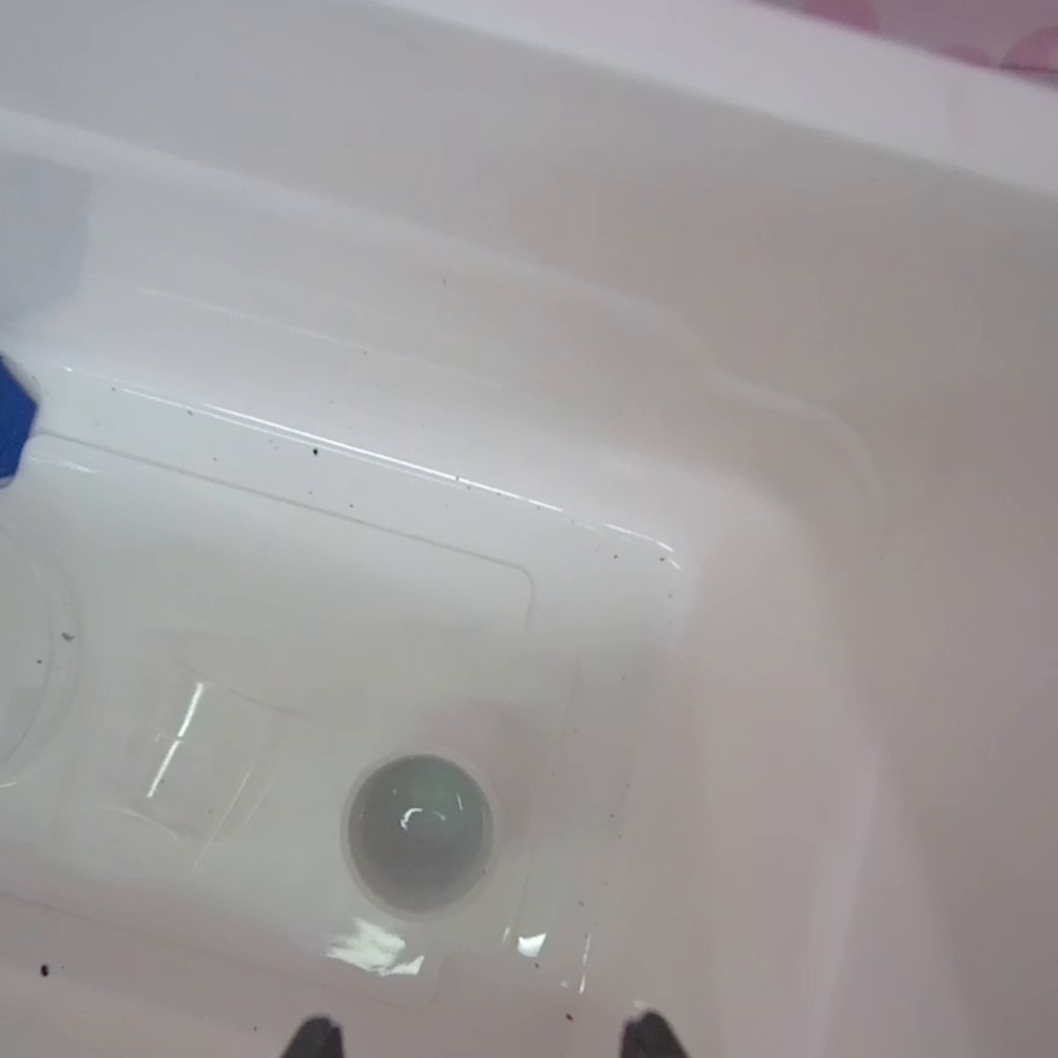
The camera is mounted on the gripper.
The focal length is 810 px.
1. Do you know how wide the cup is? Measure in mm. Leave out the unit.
47
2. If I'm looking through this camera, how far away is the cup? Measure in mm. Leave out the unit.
261
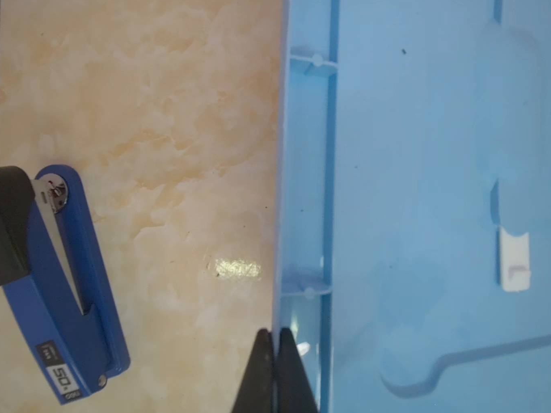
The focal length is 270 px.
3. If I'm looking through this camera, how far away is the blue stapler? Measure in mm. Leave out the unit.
176
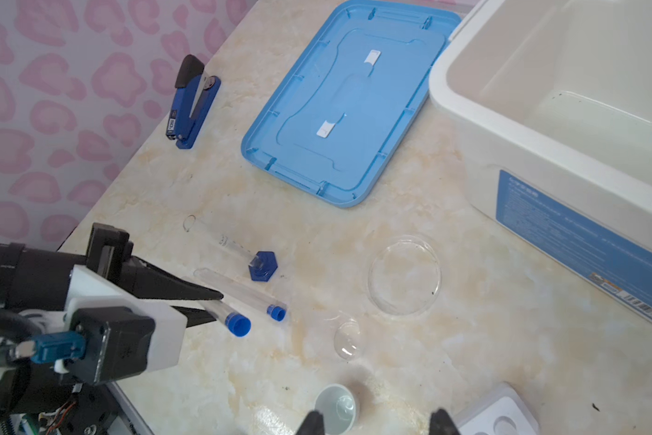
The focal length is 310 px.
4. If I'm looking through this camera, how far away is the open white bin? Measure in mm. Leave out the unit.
211
